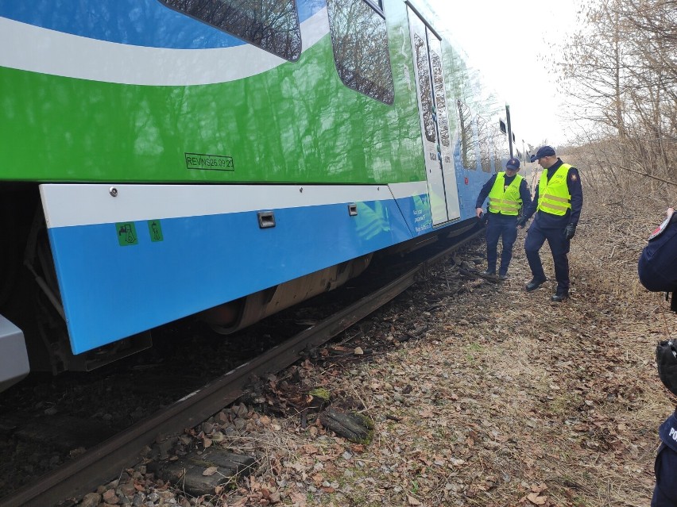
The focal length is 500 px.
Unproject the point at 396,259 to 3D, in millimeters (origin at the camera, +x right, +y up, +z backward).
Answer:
(1005, -109, -8672)

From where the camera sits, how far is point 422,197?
5.86 meters

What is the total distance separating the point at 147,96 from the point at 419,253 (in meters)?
7.78

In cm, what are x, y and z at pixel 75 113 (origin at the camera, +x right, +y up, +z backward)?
(-105, 56, -202)

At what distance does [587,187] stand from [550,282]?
12.3 metres

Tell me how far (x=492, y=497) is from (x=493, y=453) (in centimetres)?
39

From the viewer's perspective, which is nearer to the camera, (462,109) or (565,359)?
(565,359)

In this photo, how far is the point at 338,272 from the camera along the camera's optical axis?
5.03 meters

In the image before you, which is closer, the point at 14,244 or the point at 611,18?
the point at 14,244

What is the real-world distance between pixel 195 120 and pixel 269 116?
666 mm

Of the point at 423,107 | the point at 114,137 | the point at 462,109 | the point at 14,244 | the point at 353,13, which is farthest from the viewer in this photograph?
the point at 462,109

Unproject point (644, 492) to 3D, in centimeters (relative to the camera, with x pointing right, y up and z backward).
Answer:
(170, -133, -280)

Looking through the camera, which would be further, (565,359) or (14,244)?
(565,359)

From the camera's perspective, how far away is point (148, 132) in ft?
7.64

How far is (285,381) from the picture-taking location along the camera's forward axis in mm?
3803

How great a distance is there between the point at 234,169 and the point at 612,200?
1437 centimetres

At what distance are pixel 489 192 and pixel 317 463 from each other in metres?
6.55

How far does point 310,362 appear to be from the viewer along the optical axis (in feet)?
13.9

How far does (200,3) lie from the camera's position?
106 inches

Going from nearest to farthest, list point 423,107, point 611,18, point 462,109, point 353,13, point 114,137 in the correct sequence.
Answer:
point 114,137 < point 353,13 < point 423,107 < point 462,109 < point 611,18

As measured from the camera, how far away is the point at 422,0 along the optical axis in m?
6.78

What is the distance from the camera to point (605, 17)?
1128 centimetres

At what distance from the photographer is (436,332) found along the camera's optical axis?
208 inches
